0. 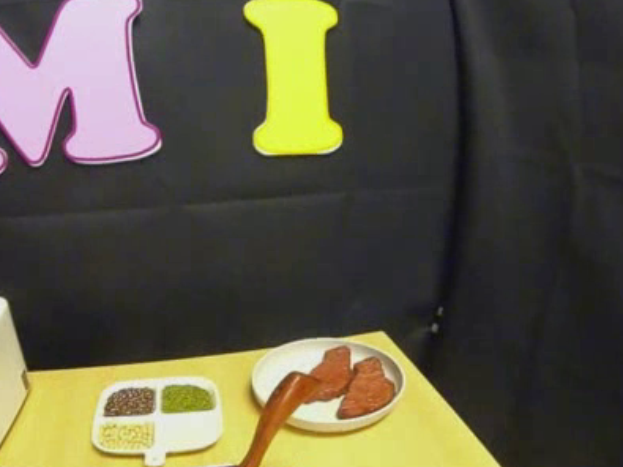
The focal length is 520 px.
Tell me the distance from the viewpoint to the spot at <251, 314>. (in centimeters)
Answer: 89 cm
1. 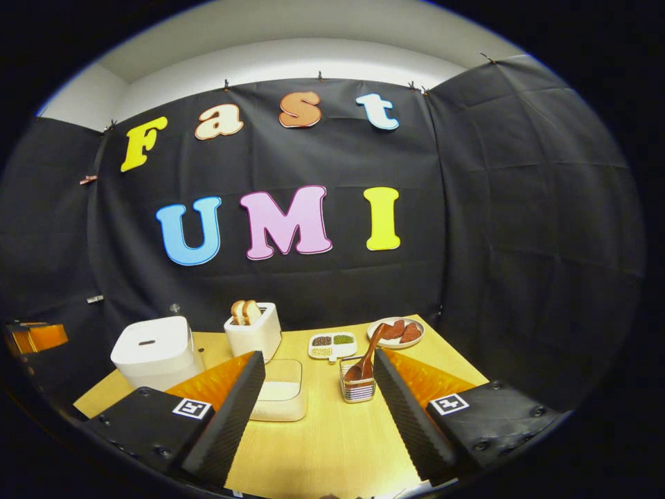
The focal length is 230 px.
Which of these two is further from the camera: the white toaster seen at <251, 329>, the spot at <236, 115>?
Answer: the spot at <236, 115>
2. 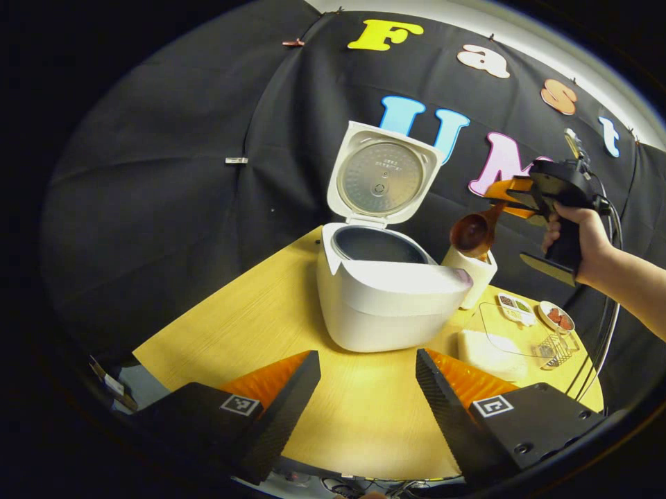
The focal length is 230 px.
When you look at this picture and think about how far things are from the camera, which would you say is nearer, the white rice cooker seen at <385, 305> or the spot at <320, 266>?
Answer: the white rice cooker seen at <385, 305>
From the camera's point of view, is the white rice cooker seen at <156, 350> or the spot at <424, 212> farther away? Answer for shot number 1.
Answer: the spot at <424, 212>
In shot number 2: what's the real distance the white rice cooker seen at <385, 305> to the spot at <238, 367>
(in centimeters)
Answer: 25 cm
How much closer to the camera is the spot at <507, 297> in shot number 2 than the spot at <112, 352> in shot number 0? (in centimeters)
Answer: 21 cm
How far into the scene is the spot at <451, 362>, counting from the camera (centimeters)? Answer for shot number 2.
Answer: 11 cm
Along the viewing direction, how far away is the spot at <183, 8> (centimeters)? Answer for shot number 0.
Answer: 73 cm
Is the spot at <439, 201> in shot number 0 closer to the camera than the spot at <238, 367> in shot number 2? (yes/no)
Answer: no
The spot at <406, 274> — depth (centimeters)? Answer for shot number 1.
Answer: 101 cm
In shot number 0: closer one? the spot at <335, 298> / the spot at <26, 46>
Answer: the spot at <26, 46>
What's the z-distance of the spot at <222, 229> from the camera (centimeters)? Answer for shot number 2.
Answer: 86 cm
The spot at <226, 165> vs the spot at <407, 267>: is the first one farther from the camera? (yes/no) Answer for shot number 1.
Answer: no
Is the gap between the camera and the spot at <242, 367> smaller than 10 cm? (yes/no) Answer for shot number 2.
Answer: no
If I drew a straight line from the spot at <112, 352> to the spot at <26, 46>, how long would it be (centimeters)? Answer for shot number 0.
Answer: 60 cm
